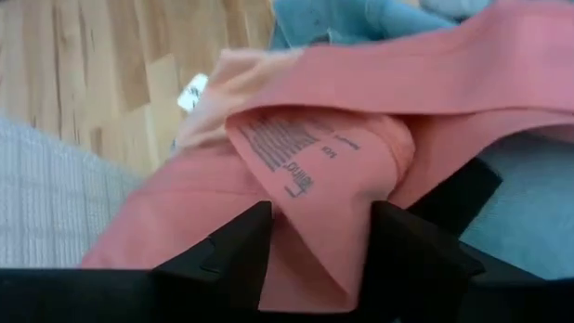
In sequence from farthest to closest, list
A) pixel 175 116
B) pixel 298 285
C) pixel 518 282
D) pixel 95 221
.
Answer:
pixel 175 116
pixel 95 221
pixel 298 285
pixel 518 282

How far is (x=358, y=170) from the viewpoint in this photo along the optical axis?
4.12 inches

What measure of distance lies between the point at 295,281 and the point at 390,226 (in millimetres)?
39

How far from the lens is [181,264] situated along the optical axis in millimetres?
63

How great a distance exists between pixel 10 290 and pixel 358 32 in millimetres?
274

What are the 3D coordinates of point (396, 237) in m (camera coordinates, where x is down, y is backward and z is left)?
(0.022, -0.087, -0.032)

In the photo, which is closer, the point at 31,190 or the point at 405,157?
the point at 405,157

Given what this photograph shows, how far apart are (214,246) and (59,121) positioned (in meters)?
0.448

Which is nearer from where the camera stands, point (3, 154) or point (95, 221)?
point (3, 154)

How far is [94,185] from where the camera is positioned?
241 mm

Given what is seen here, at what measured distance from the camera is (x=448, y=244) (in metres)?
0.070

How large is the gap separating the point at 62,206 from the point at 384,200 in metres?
0.214

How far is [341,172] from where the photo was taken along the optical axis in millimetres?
104

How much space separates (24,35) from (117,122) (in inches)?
10.06

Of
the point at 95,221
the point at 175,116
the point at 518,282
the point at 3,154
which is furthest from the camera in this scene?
the point at 175,116

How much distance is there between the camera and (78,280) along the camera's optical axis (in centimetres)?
3.6

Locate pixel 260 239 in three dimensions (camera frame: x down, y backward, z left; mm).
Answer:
(22, -85, 7)

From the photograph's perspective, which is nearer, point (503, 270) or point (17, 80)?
point (503, 270)

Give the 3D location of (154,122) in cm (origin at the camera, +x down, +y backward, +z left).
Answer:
(-4.6, -36.1, 15.8)

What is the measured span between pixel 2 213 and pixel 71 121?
278 mm

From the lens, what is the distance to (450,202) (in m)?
0.116

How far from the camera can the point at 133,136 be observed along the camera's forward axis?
36.5 cm

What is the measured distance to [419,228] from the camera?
0.260 feet
